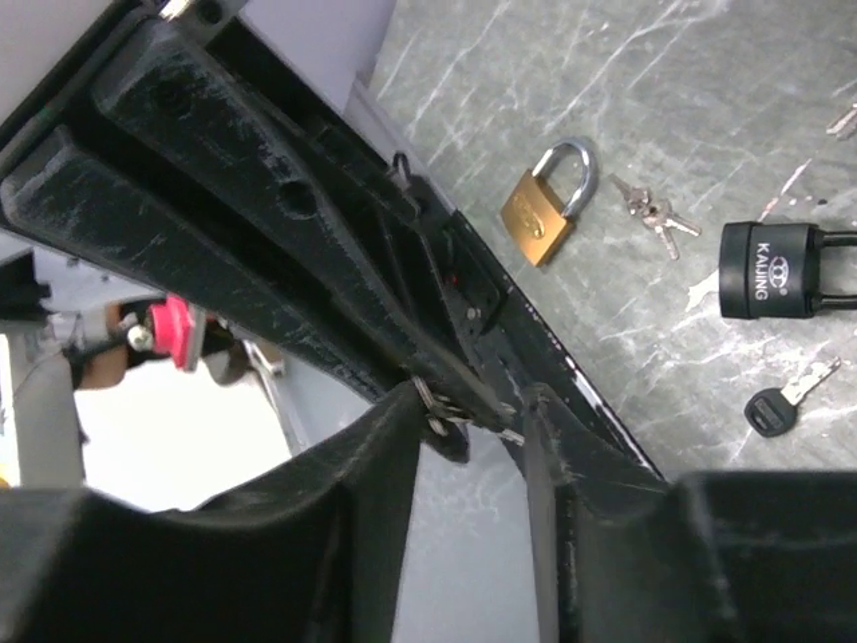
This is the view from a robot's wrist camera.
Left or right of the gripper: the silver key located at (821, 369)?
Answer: right
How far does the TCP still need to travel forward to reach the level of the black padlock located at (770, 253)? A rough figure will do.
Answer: 153 millimeters
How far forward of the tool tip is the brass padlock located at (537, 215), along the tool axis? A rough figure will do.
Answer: 292 millimeters
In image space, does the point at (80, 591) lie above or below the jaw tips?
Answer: below
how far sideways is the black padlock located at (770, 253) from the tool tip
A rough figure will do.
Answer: right by 158 millimeters
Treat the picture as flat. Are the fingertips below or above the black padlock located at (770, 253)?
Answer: below
